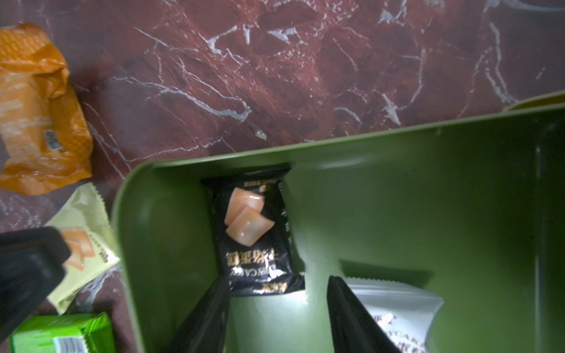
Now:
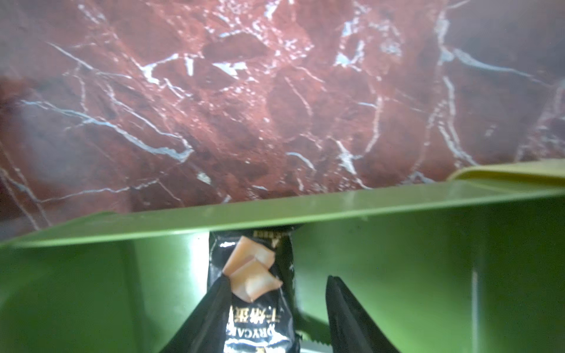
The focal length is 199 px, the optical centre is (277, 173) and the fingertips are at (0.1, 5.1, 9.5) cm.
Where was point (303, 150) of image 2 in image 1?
[350, 104]
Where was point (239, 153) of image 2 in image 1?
[292, 111]
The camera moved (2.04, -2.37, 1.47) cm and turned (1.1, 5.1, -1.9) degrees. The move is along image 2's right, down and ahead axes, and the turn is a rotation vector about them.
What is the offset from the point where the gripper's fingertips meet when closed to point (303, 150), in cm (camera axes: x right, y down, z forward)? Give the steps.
In image 1: (350, 104)
Lens distortion: small, but non-square pixels can throw off triangulation
Depth by eye: about 11.2 cm
Right of the camera = (x - centre x) * depth / focal length = (303 - 277) * 11.2 / 199 = 1.5 cm
Down from the camera = (y - centre y) * depth / focal length = (150 - 173) * 11.2 / 199 = -1.3 cm
Offset = (right, down, depth) - fingertips = (1.5, -1.3, 11.2) - (0.1, 5.1, 9.5) = (1.4, -6.4, 1.7) cm
Is that point where the fingertips would close? no
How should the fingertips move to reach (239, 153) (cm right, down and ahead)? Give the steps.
In image 1: (292, 111)
Lens distortion: small
With the camera's turn undone = (292, 111) rotated by (-1.1, -5.1, 1.9) degrees = (276, 116)
Parallax in x = 276 - 239 = 37 px
Pixels from centre = 276 - 277 = -1 px
Depth = (focal length * move right - pixels from centre * move ahead) / parallax = (199 * 2.04 - (-1) * 1.47) / 37 = (405.96 - (-1.47)) / 37 = 407.43 / 37 = 11.0 cm
Right of the camera = (x - centre x) * depth / focal length = (239 - 277) * 11.0 / 199 = -2.1 cm
Down from the camera = (y - centre y) * depth / focal length = (153 - 173) * 11.0 / 199 = -1.1 cm
Offset = (right, down, depth) - fingertips = (-2.1, -1.1, 11.0) - (0.1, 5.1, 9.5) = (-2.2, -6.2, 1.5) cm
Is that point where the fingertips would close? no
